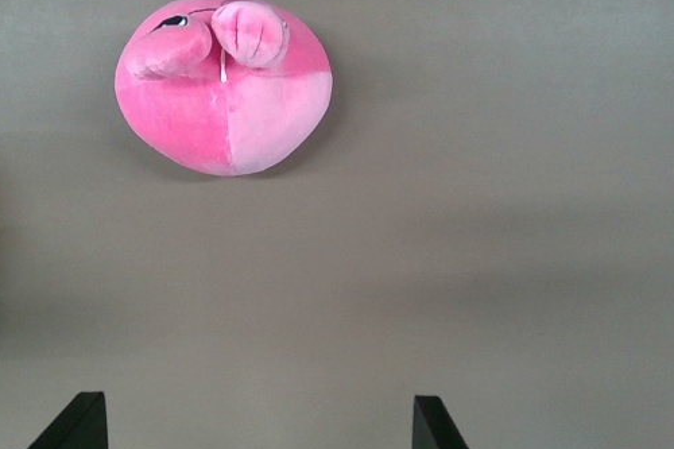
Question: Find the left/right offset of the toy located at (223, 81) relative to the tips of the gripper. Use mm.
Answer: Left: 44mm

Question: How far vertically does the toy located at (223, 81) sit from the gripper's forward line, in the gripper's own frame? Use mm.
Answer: Up: 135mm

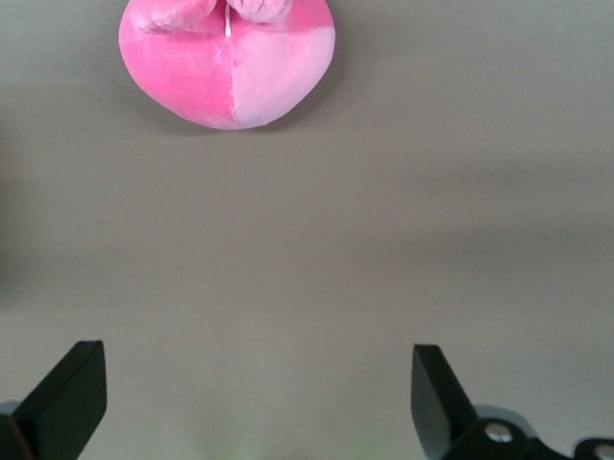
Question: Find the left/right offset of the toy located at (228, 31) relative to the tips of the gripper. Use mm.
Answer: Left: 39mm

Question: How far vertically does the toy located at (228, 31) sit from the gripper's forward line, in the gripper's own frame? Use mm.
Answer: Up: 134mm

